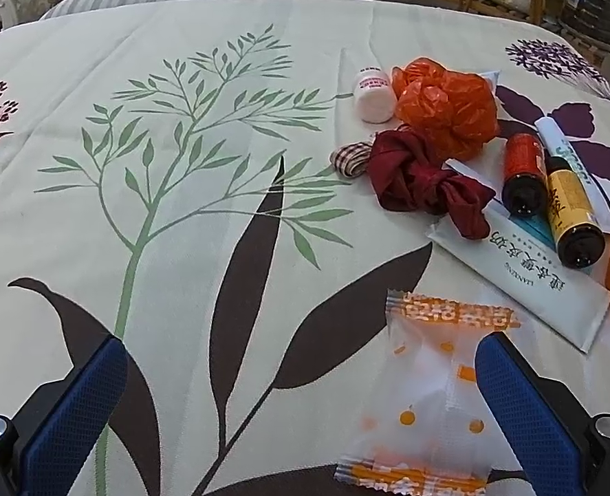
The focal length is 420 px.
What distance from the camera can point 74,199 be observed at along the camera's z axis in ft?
0.663

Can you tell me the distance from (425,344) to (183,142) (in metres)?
0.172

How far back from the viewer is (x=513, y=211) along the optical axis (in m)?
0.182

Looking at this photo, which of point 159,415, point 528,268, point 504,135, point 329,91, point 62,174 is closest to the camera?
point 159,415

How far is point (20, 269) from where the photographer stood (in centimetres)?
17.0

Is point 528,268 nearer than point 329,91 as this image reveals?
Yes

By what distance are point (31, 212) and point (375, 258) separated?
18.0cm

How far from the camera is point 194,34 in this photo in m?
0.349

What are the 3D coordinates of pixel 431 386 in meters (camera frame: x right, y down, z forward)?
(0.044, 0.049, 0.140)

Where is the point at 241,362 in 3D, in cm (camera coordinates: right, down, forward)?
(-2.3, 4.1, 14.8)

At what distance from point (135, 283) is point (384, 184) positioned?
0.119 meters

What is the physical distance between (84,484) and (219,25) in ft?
1.255

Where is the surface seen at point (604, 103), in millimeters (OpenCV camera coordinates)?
(255, -118, 279)

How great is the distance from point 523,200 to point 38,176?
0.264 metres

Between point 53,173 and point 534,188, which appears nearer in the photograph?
point 534,188

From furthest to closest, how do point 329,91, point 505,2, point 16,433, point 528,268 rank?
1. point 505,2
2. point 329,91
3. point 528,268
4. point 16,433

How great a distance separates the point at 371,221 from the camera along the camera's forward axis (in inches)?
7.65

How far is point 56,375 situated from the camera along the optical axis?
0.138 meters

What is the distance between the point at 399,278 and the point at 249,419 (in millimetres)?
83

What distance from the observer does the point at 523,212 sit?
180mm

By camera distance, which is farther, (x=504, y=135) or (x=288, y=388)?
(x=504, y=135)

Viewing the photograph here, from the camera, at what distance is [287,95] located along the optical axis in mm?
269

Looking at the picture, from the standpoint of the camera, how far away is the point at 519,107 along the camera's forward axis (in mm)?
267
